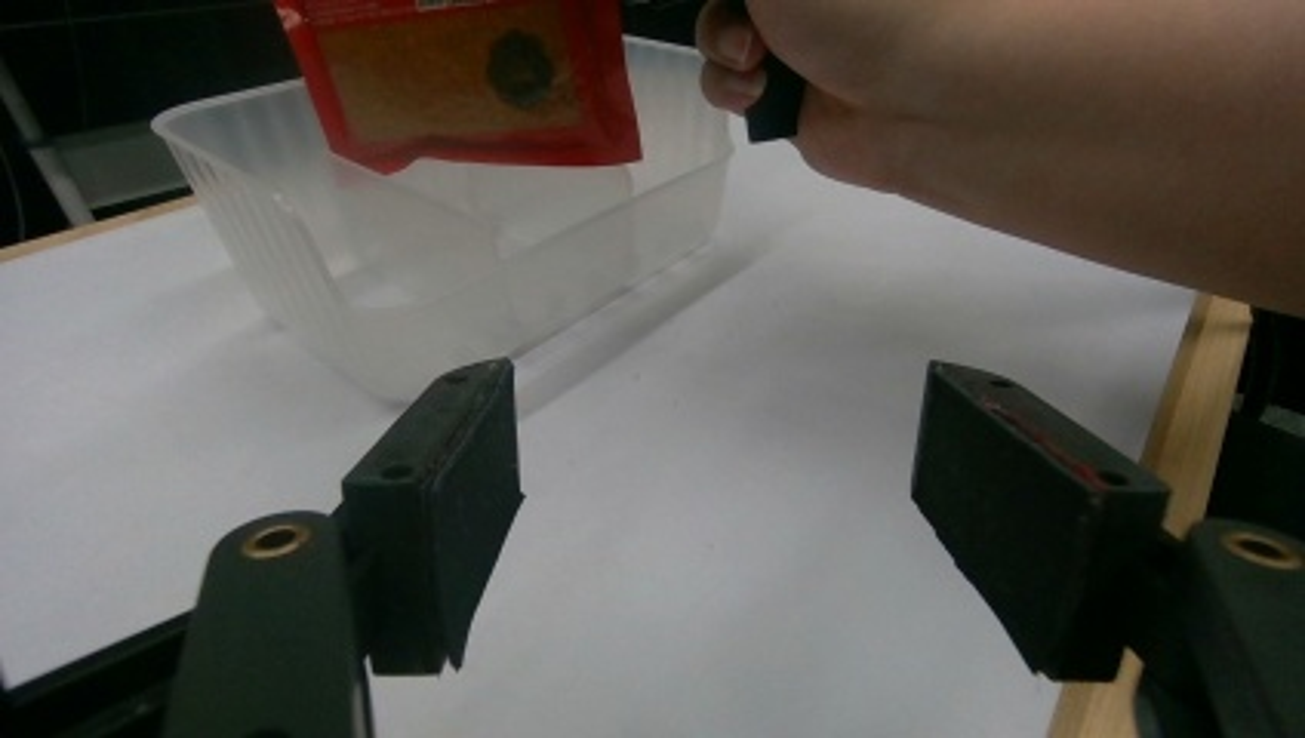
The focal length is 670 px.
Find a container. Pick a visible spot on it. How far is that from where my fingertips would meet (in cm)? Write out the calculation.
Where the fingertips would meet: at (713, 407), depth ≈ 11.2 cm
Container: at (423, 269), depth ≈ 30.3 cm
Ahead = object depth - fingertip depth = 30.3 - 11.2 = 19.1 cm
Right of the fingertips ≈ -11.4 cm
Down from the fingertips ≈ -5.2 cm
Distance = sqrt(ahead^2 + right^2 + down^2) = sqrt(19.1^2 + (-11.4)^2 + (-5.2)^2) = 22.8 cm
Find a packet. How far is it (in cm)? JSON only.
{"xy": [460, 81], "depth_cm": 28.0}
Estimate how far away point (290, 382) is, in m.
0.277
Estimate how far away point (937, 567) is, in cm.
20.8
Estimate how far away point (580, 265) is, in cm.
29.4
